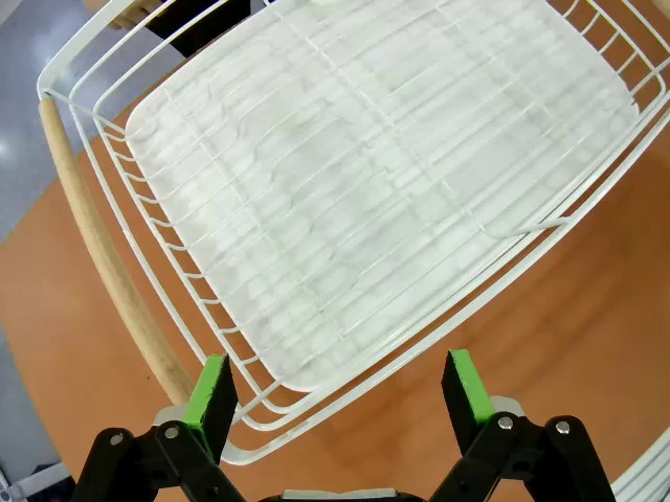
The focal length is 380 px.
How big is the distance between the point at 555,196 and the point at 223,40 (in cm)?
34.6

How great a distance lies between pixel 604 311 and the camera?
0.265m

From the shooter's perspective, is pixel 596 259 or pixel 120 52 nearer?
pixel 596 259

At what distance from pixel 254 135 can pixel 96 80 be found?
1465 mm

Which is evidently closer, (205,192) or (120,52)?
(205,192)

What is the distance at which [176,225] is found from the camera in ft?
1.048

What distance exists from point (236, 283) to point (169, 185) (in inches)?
4.50

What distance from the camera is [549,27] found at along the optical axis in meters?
0.294

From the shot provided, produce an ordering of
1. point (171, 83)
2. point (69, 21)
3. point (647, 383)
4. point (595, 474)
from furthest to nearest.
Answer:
point (69, 21) > point (171, 83) > point (647, 383) > point (595, 474)

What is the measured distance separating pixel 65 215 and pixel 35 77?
165.3 centimetres

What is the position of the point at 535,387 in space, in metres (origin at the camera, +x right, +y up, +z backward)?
(0.165, -0.107, -0.269)

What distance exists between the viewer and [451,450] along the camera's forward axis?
27.3 cm

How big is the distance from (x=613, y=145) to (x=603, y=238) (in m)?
0.091

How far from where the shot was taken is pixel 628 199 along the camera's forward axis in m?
0.269

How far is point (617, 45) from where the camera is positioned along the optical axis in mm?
283

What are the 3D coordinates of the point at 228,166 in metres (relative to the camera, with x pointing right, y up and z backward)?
(-0.093, 0.079, -0.318)

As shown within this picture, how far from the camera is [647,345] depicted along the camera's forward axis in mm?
256

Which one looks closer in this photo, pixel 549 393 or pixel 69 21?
pixel 549 393

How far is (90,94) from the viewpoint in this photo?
1246 millimetres

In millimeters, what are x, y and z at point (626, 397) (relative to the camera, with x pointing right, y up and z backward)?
(264, -128, -254)

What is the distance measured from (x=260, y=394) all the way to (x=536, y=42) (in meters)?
0.410

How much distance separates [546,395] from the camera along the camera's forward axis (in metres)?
0.266

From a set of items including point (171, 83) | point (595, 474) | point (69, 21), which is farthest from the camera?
point (69, 21)
